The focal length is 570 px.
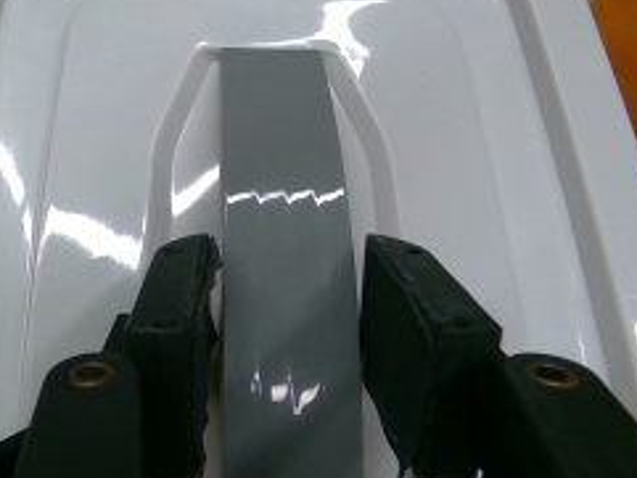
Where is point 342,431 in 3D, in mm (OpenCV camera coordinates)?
(4, 34, 102)

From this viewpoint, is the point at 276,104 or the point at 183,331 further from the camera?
the point at 276,104

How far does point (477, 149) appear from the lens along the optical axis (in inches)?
7.50

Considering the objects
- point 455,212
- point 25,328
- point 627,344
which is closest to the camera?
point 25,328

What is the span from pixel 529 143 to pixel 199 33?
0.369 ft

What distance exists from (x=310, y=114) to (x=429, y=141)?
4.7 cm

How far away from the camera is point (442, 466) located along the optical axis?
0.269 ft

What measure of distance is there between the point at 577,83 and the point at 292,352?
149 millimetres

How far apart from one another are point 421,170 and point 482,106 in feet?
0.108

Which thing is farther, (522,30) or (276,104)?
(522,30)

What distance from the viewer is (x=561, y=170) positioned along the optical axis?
192 millimetres

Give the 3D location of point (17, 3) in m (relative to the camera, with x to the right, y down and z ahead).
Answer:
(-0.098, -0.077, 0.175)

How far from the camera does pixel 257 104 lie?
0.162 meters

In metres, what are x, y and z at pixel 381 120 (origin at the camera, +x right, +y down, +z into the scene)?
(0.019, -0.038, 0.188)

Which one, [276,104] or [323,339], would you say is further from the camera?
[276,104]

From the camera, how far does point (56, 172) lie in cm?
15.7

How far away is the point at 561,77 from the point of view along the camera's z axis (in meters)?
0.201

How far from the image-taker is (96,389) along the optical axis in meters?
0.065

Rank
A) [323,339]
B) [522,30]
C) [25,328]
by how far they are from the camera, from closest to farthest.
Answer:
[323,339] → [25,328] → [522,30]

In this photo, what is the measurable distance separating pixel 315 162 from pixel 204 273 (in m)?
0.057

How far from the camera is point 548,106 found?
0.656ft

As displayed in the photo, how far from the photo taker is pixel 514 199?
0.613 ft

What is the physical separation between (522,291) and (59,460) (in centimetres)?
14.8
